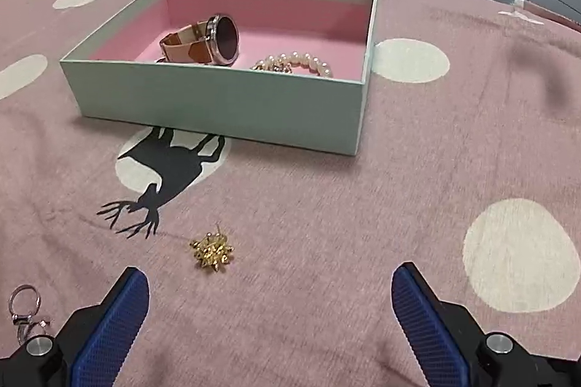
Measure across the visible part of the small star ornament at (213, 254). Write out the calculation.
Real size ≈ 1.6 cm
Edges: (204, 236), (222, 269)
Size in the image = √((222 − 204)² + (269 − 236)²) = 38 px
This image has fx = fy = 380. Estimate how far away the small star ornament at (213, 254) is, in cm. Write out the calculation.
Distance from the camera = focal length × real size ÷ size in the image = 380 × 1.6 ÷ 38 = 16.0 cm
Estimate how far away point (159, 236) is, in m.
0.173
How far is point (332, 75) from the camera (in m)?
0.254
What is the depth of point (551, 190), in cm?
17.2
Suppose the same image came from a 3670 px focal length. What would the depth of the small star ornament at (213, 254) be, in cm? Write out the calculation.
Distance from the camera = focal length × real size ÷ size in the image = 3670 × 1.6 ÷ 38 = 154.5 cm
